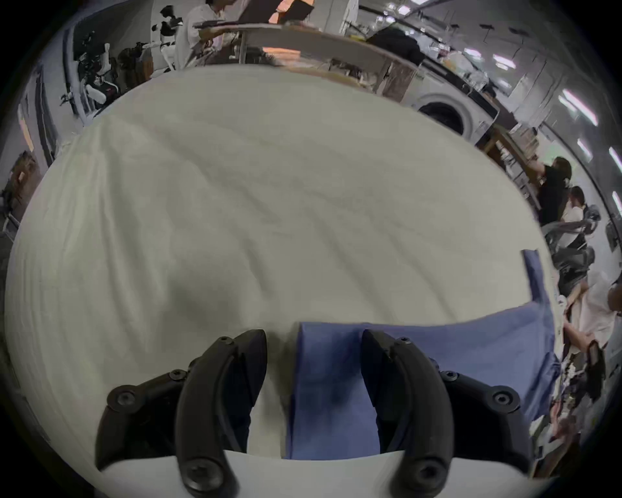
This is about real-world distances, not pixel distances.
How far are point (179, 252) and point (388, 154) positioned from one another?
22.1 centimetres

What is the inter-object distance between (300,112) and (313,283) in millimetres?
207

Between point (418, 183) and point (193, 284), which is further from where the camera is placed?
point (418, 183)

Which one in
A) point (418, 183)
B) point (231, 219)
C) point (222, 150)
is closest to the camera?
point (231, 219)

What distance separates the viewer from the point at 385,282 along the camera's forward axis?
0.378ft

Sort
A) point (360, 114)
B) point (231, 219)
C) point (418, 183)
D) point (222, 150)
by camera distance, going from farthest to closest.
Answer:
1. point (360, 114)
2. point (418, 183)
3. point (222, 150)
4. point (231, 219)

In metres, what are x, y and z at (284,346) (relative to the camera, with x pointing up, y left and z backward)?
(-0.052, 0.014, -0.091)

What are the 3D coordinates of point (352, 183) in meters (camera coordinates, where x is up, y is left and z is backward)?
(0.055, -0.034, -0.146)

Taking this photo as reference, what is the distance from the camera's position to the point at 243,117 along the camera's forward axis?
0.535ft

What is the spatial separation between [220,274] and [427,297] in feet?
0.464

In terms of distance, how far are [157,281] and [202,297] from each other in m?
0.034

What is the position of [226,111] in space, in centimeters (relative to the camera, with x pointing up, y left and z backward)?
(16.6, 10.2, -16.6)

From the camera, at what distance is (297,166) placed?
0.466ft

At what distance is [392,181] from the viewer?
0.160m

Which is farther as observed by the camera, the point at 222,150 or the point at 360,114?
the point at 360,114

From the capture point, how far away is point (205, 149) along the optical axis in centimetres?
13.3

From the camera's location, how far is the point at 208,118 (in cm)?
15.5

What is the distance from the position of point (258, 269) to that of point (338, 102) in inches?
11.10

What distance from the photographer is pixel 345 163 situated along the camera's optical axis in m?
0.155

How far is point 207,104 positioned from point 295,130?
14.4 centimetres

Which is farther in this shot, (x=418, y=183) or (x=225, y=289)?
(x=418, y=183)

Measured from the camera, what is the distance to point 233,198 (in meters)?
0.118

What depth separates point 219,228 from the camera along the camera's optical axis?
10.8 centimetres
